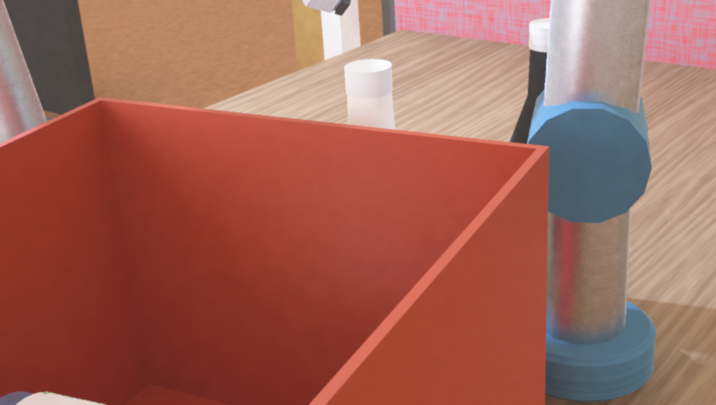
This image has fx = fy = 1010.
[request] Is the spot at (177, 194) less than 50 cm from the camera?
[reply] no
[request] Distance of the spot at (554, 214) from the lens?
[reply] 66.6 cm
[request] I need the depth offset of the spot at (375, 2) relative to the spot at (558, 206), please.
[reply] 401.3 cm
[request] Depth check: which is nearer the camera, the spot at (192, 173) or the spot at (169, 101)?
[reply] the spot at (192, 173)
[request] How far does the spot at (177, 194) sit from the spot at (554, 214)?
[reply] 24.7 cm
